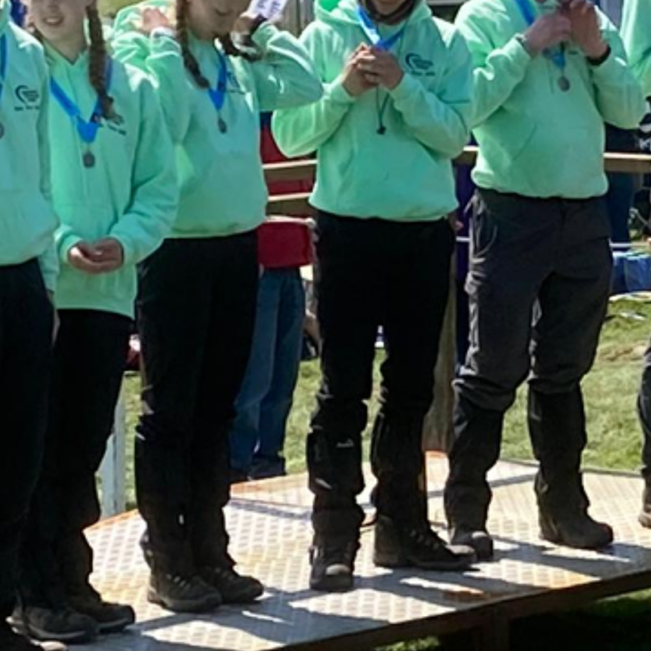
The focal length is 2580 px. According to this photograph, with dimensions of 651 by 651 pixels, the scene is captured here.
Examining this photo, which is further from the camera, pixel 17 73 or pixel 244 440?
pixel 244 440

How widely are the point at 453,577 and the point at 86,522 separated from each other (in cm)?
124

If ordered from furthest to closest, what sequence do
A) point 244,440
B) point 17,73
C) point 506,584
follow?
point 244,440
point 506,584
point 17,73

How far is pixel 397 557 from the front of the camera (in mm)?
7952

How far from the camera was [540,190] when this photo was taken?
7666mm

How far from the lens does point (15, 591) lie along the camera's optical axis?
6.78 meters

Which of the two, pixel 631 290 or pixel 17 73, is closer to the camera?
pixel 17 73

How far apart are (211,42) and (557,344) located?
1.49 meters

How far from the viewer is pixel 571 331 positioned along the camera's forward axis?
788 centimetres

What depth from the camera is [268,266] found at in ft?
35.4

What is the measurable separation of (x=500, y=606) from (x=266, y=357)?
3.30m

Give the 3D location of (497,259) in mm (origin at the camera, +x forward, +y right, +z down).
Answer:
(7724, 515, -199)

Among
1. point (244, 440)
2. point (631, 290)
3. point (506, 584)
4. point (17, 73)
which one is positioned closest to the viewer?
point (17, 73)

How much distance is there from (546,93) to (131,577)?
77.3 inches

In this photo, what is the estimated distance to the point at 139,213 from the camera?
686cm

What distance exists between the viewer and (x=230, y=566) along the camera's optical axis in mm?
7581

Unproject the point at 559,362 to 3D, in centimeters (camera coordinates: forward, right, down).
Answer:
(793, 72, 11)

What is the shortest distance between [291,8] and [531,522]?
24.2m

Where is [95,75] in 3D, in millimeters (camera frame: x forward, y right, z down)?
(6923, -613, -666)

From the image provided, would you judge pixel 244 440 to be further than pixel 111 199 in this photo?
Yes

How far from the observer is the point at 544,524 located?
27.1 feet

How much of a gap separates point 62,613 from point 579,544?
1845 mm

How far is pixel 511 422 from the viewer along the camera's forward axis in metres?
13.0
